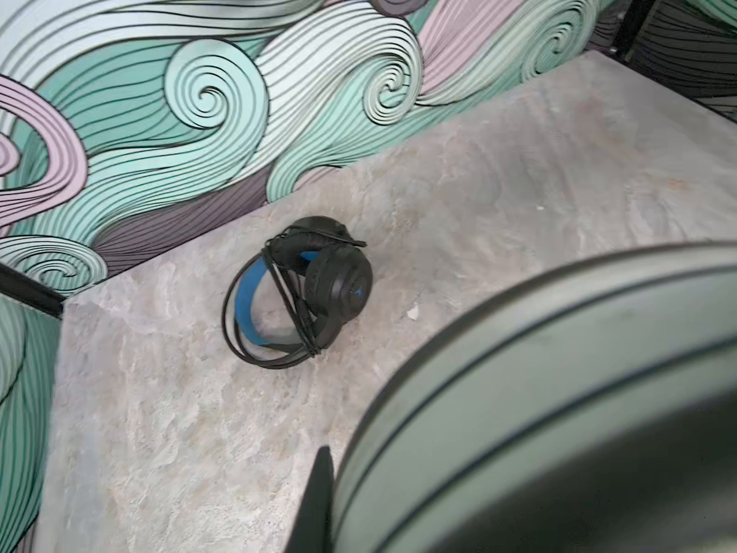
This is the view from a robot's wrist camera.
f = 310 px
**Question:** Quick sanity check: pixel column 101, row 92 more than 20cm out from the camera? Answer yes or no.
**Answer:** yes

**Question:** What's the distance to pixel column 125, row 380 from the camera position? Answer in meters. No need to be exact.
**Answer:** roughly 0.44m

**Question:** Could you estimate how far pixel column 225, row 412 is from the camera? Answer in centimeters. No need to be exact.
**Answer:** roughly 40cm

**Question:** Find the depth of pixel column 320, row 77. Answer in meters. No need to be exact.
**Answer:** roughly 0.49m

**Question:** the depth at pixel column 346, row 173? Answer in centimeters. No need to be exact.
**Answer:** roughly 59cm

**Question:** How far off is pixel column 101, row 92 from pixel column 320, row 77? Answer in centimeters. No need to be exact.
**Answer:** roughly 30cm

